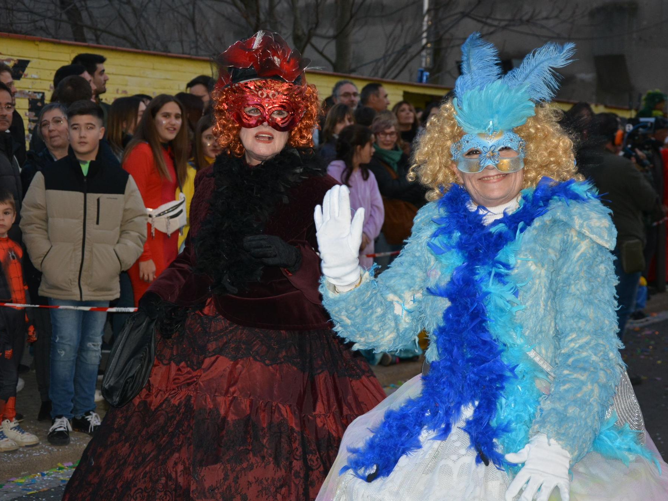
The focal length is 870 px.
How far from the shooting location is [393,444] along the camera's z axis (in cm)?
252

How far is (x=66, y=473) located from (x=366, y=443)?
2826 millimetres

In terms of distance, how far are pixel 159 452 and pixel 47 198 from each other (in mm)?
2405

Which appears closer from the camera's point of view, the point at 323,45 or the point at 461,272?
the point at 461,272

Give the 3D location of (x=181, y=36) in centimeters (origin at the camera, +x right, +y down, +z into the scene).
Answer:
(-272, -380, 1546)

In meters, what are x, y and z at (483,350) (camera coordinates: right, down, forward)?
(0.44, 0.29, 2.54)

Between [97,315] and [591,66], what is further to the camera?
[591,66]

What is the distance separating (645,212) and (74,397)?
5.10 meters

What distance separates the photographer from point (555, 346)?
2524mm

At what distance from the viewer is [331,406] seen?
342 centimetres

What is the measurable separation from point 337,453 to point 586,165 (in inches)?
52.8

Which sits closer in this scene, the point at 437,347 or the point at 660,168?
the point at 437,347

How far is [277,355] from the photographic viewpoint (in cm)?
344

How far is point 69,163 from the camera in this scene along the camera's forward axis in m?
5.28

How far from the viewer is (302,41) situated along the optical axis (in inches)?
572

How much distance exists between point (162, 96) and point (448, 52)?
13354mm

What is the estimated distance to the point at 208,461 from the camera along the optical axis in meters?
3.25

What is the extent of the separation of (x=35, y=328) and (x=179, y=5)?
11.2m

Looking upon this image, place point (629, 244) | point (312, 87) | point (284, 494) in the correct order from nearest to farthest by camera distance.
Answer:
point (284, 494), point (312, 87), point (629, 244)

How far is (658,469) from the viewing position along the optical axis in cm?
251

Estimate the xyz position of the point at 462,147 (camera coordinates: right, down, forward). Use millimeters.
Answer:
(406, -324, 2741)

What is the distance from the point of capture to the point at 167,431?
338 centimetres

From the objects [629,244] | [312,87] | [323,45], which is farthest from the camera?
[323,45]
